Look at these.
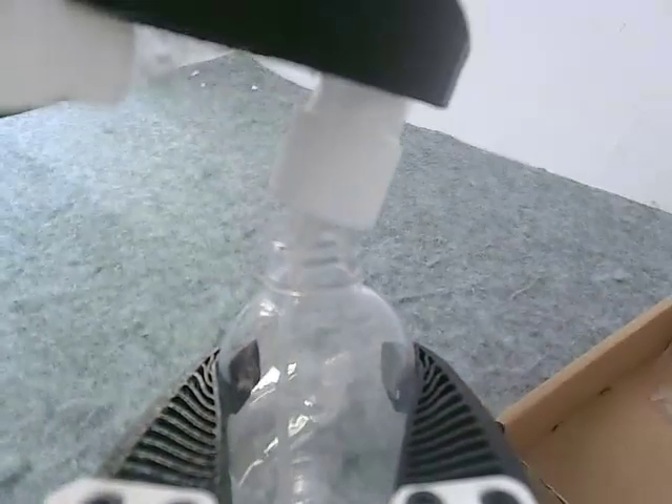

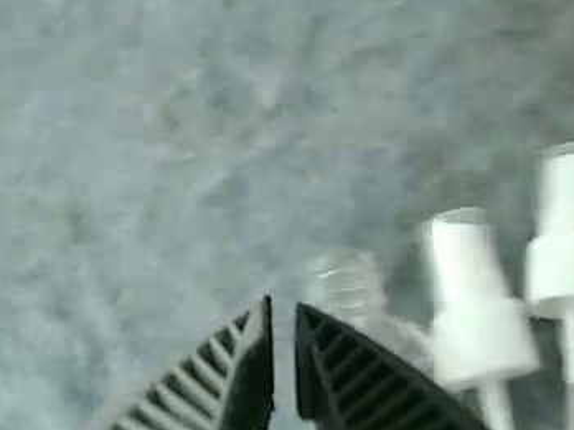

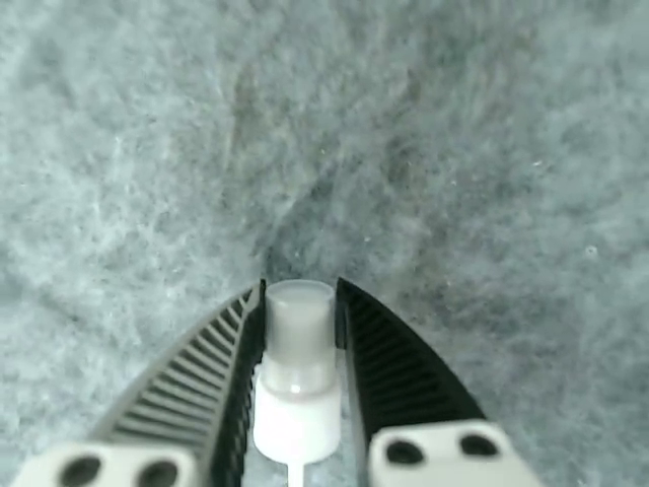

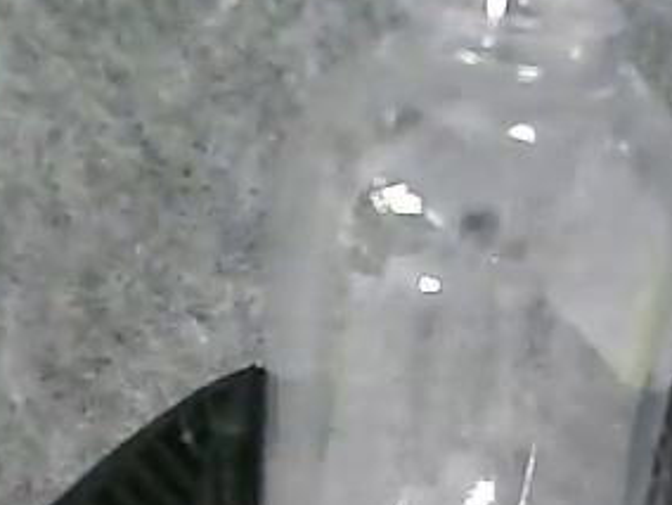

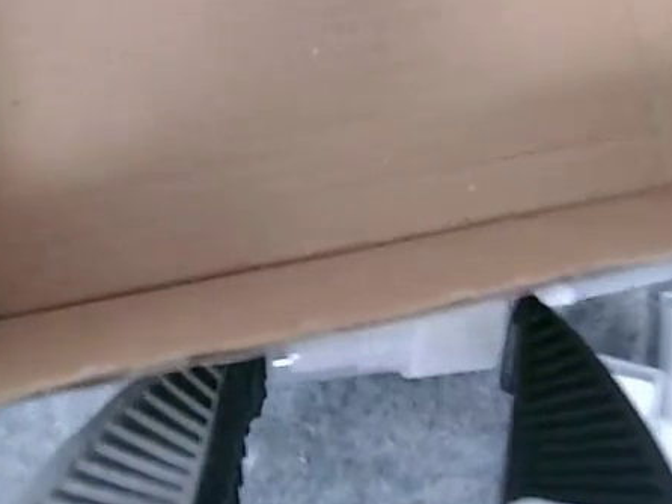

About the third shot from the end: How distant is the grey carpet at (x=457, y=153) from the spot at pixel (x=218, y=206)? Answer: Measured in 3D, the distance from the spot at pixel (x=218, y=206) to the grey carpet at (x=457, y=153) is 0.069 m.
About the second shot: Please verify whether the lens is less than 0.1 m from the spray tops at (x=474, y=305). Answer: no
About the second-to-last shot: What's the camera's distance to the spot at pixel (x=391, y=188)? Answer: The camera is separated from the spot at pixel (x=391, y=188) by 0.133 m.
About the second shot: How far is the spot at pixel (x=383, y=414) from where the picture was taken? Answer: Along the camera's viewing axis, the spot at pixel (x=383, y=414) is 0.102 m out.
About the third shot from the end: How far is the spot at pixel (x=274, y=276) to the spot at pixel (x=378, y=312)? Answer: From the spot at pixel (x=274, y=276) to the spot at pixel (x=378, y=312) it is 0.038 m.
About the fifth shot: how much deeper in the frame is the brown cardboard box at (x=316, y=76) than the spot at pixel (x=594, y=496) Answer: The depth gap between the spot at pixel (x=594, y=496) and the farther brown cardboard box at (x=316, y=76) is 0.056 m.
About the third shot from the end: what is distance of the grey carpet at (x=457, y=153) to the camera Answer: The range from the camera to the grey carpet at (x=457, y=153) is 0.124 m.
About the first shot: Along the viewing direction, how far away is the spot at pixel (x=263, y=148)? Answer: The camera depth at the spot at pixel (x=263, y=148) is 0.455 m.
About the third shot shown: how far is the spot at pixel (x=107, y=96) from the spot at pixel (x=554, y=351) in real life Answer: Going straight from the spot at pixel (x=554, y=351) to the spot at pixel (x=107, y=96) covers 0.149 m.
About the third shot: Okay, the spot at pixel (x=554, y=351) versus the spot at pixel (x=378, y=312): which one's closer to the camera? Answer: Looking at the spot at pixel (x=554, y=351) and the spot at pixel (x=378, y=312), the camera sits closer to the spot at pixel (x=378, y=312).
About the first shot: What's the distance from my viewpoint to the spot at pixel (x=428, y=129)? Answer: The image puts the spot at pixel (x=428, y=129) at a depth of 0.515 m.
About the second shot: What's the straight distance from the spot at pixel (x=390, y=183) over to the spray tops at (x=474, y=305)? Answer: The direct distance between the spot at pixel (x=390, y=183) and the spray tops at (x=474, y=305) works out to 0.039 m.
